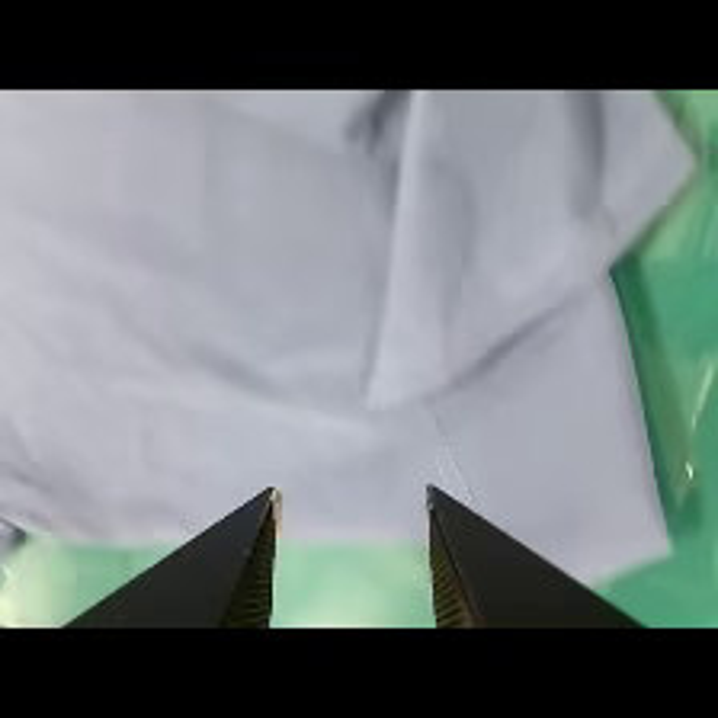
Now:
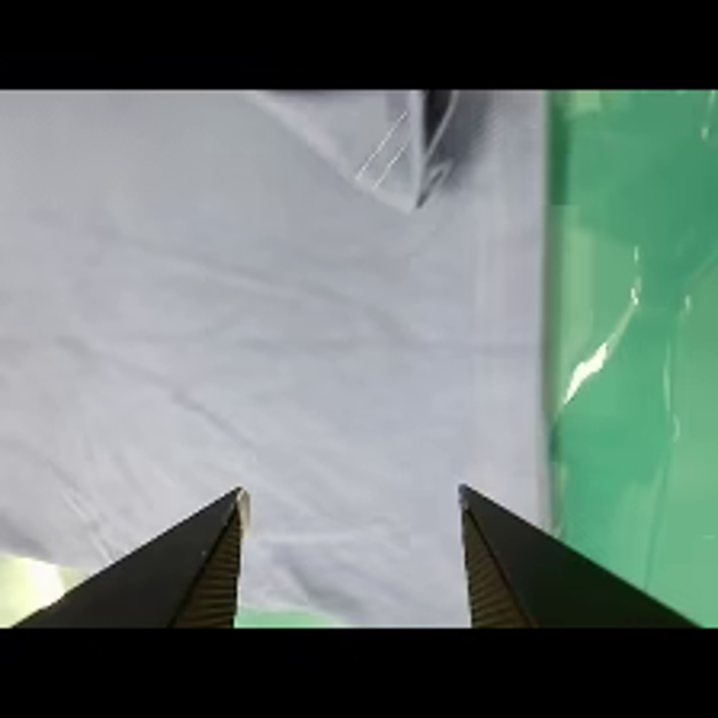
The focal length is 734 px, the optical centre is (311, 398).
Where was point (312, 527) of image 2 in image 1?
hidden
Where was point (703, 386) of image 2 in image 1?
out of view
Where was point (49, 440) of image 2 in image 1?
[249, 427]
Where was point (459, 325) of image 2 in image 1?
out of view
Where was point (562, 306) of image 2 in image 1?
out of view
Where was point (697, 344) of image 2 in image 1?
out of view
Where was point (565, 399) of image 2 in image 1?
out of view
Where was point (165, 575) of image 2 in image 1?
on the gripper
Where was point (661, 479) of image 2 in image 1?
out of view
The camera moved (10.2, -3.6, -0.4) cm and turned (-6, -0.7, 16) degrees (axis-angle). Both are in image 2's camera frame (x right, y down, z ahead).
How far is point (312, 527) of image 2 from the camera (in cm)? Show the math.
Match in image 1: hidden, so can't triangulate
Estimated depth ≈ 32.9 cm
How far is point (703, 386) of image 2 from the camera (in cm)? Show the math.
Match in image 1: out of view, so can't triangulate
Estimated depth ≈ 23.8 cm
